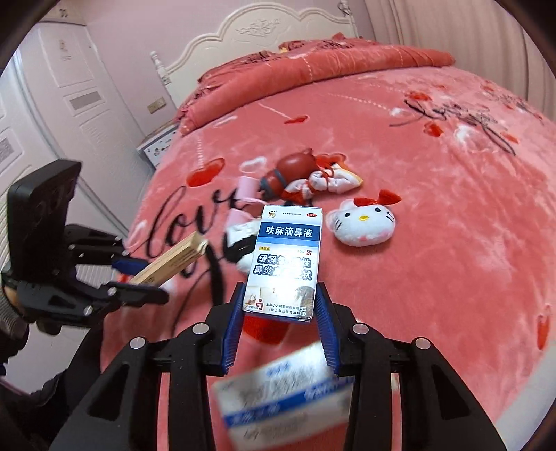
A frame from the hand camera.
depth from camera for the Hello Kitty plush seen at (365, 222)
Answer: 164mm.
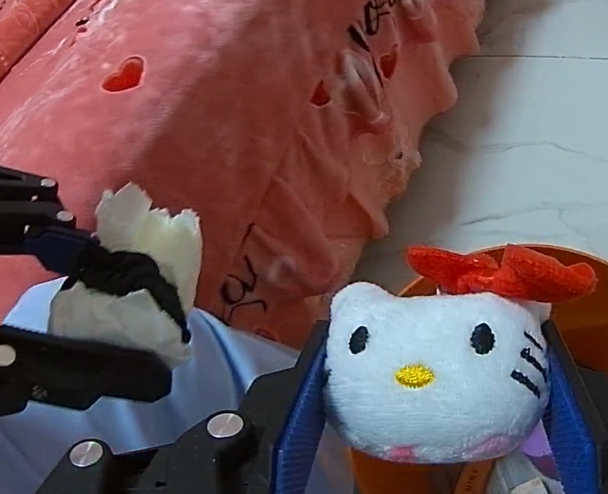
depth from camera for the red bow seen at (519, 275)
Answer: 98mm.
